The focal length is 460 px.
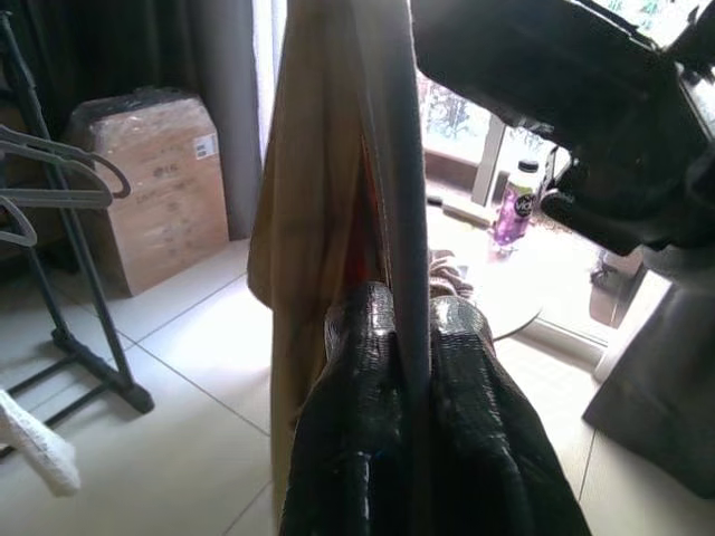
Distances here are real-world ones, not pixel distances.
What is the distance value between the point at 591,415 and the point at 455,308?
129.2cm

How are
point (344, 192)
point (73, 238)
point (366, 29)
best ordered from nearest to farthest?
point (366, 29) → point (344, 192) → point (73, 238)

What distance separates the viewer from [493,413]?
6.0cm

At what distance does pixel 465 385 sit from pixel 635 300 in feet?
4.048

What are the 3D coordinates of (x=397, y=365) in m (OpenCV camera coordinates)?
(0.006, 0.015, 0.068)

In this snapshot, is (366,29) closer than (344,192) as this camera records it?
Yes

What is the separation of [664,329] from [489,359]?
1.140m

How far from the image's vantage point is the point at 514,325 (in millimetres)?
797

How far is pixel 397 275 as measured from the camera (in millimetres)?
67

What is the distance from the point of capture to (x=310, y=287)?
0.462 ft

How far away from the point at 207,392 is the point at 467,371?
3.671ft

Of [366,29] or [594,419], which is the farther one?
[594,419]

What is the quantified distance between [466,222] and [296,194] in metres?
0.968

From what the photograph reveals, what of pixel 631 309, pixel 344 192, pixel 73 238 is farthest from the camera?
pixel 631 309

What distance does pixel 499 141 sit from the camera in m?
1.243

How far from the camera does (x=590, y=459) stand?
3.530 feet

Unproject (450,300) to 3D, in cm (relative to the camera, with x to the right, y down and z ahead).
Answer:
(1.7, 0.6, 8.7)

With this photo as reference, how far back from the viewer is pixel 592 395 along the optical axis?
1239 mm

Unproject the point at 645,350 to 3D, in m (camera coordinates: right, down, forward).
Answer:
(0.661, 0.189, 1.032)

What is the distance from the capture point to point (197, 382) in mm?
1101

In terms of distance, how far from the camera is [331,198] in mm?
135

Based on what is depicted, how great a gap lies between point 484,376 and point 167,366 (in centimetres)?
120.6
